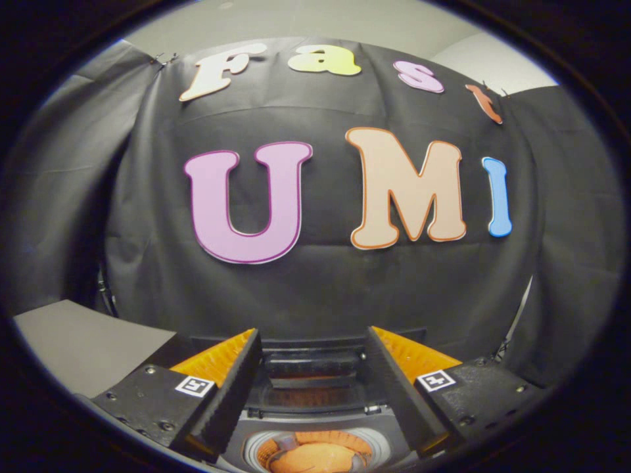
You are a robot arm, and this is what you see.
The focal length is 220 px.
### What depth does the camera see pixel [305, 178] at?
Around 43.3 cm.

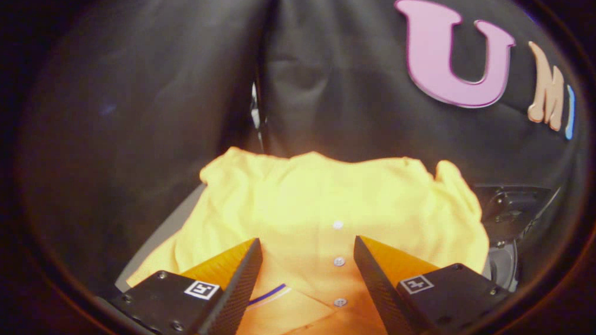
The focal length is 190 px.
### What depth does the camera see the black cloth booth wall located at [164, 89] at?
Around 21.5 cm.

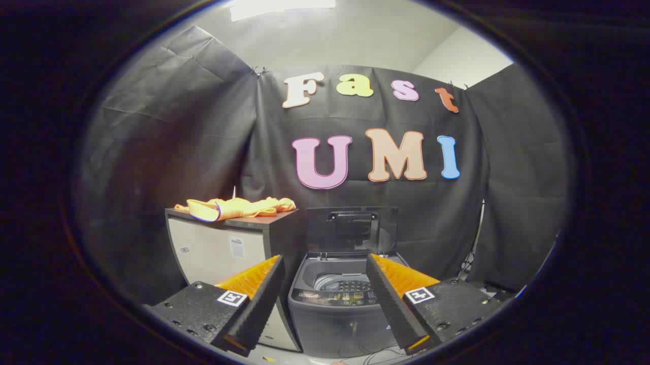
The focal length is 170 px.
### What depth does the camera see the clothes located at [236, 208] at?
Around 36.0 cm.

